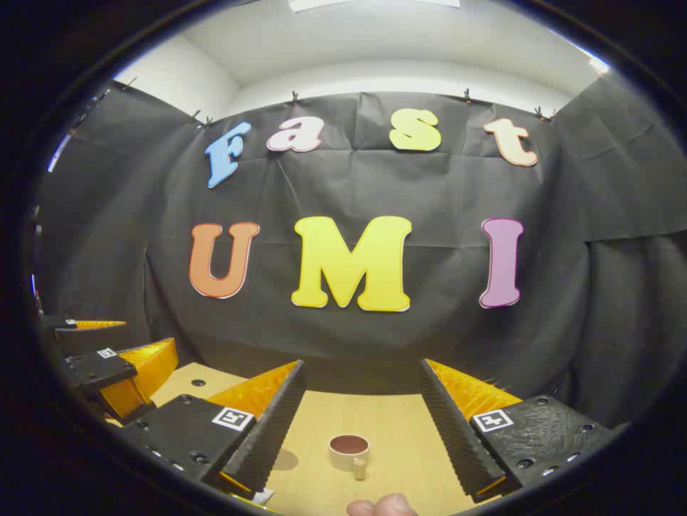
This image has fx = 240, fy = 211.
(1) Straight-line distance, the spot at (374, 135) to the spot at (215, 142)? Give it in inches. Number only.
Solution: 29.7
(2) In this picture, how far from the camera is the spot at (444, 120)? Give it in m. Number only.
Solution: 0.708
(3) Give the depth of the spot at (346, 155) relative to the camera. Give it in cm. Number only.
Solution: 73.1
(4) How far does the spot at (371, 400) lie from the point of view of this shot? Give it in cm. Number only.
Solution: 57.5
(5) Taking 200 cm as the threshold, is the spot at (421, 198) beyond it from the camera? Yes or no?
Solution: no
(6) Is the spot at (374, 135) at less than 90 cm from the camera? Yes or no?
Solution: yes
